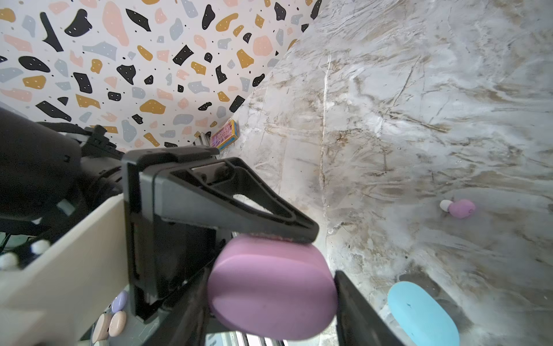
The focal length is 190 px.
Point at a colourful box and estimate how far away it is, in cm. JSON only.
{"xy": [227, 135], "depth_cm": 51.9}
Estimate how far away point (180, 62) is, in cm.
51.8
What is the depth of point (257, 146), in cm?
45.7
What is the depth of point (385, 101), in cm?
31.6
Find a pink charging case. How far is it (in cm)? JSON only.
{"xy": [271, 289], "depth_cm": 8.4}
